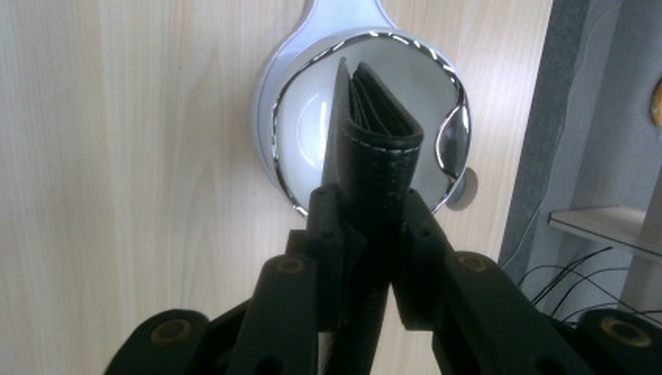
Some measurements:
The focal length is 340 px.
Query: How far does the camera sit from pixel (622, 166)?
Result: ~67.8 inches
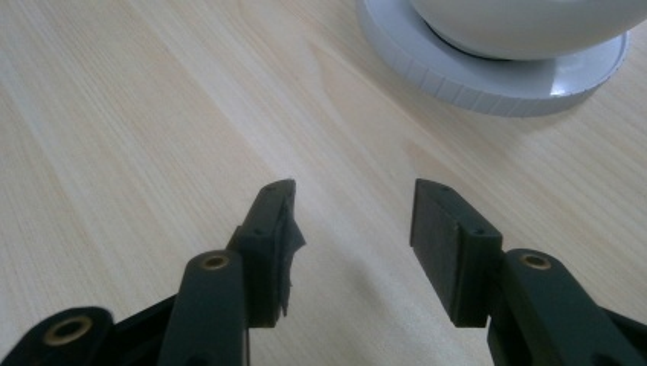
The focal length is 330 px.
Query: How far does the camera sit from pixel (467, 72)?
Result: ~7.0 inches
